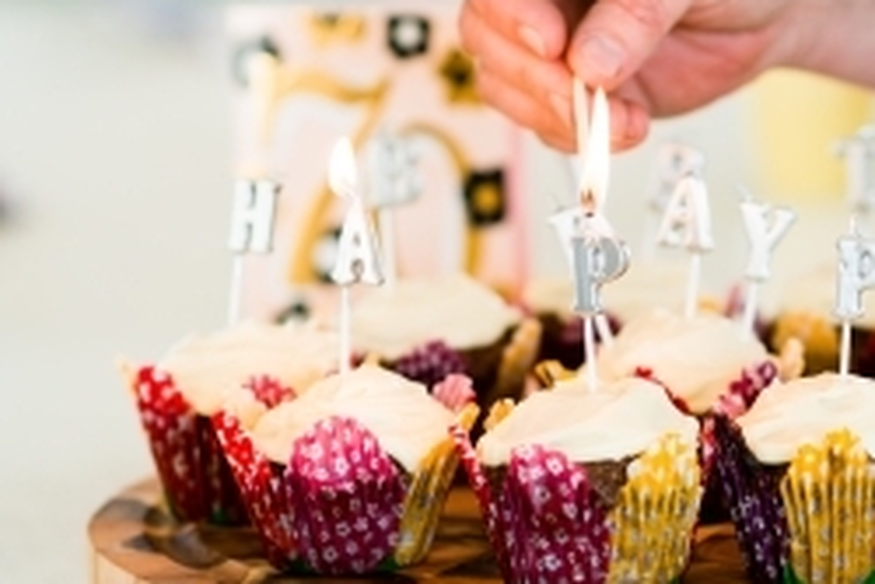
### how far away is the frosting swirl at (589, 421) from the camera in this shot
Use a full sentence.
Relative to the camera, the frosting swirl at (589, 421) sits at a depth of 116.6 cm.

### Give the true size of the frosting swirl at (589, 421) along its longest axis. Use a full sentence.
Taking its longest dimension, the frosting swirl at (589, 421) measures about 6.2 cm.

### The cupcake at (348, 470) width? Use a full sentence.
Edge to edge, the cupcake at (348, 470) spans 7.4 cm.

